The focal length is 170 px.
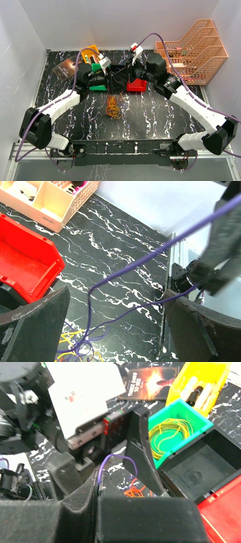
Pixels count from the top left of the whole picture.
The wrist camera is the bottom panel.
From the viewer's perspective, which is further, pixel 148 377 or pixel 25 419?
pixel 148 377

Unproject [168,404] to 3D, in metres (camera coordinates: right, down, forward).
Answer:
(0.145, -0.144, 0.513)

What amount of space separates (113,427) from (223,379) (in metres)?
0.454

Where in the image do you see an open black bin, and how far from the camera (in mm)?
(209, 460), 455 mm

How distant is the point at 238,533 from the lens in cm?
37.1

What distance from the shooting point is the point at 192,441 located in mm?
409

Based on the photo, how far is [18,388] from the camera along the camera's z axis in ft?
0.501

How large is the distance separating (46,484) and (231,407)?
62.7 cm

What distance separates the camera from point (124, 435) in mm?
218

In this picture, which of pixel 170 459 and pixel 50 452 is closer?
pixel 170 459

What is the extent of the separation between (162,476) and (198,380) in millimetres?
367

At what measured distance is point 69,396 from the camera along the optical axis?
0.145m

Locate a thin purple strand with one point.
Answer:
(119,456)

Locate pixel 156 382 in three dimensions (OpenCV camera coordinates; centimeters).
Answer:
(13.0, -25.4, 61.4)

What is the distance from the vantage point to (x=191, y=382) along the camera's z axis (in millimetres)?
568

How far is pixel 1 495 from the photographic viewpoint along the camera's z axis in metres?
0.411

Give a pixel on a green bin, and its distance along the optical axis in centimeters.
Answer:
(183,411), 47.5 centimeters

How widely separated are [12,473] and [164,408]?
1.525 feet

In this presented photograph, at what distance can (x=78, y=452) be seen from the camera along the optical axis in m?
0.184

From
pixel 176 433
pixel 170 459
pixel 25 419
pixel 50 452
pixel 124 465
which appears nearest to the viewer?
pixel 25 419
